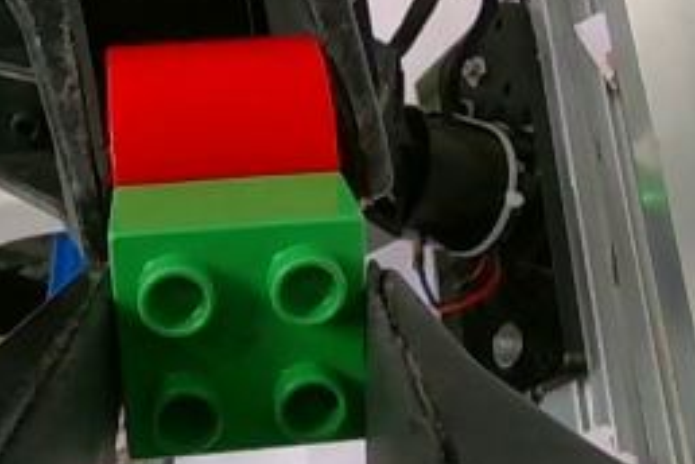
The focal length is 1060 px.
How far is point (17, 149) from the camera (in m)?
0.204
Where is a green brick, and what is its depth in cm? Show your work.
Position in the image: (235, 273)
Endpoints: (232, 182), (251, 449)
Span in the image = √((251 - 232)² + (449 - 182)²) = 268 px
Physical span ≈ 3.5 cm
Depth = focal length × physical span / span in the image = 1060 × 3.5 / 268 = 13.8 cm
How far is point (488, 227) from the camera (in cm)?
48.8
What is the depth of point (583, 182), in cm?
48.4
